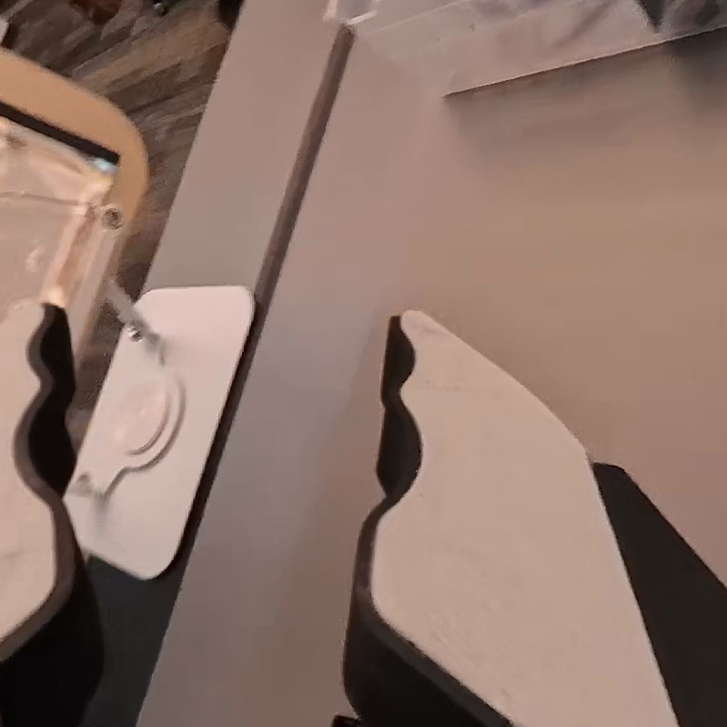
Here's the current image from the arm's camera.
camera-to-grey table at column 682, row 341 distance (cm): 35
point column 566, row 12 to the grey table at column 682, row 341 dist (cm): 18
point column 85, row 630 camera depth (cm): 7
estimated 3D distance, point column 720, row 144 to point column 243, row 498 (cm): 32
depth to point column 566, row 12 (cm): 40
depth to point column 471, row 310 (cm): 42
depth at point column 720, row 144 (cm): 37
measured depth of point column 525, row 449 (cm): 10
